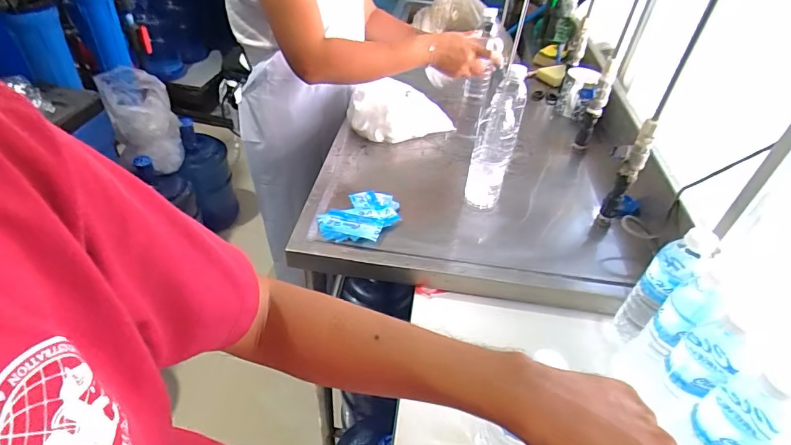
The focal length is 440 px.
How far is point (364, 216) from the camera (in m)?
0.75
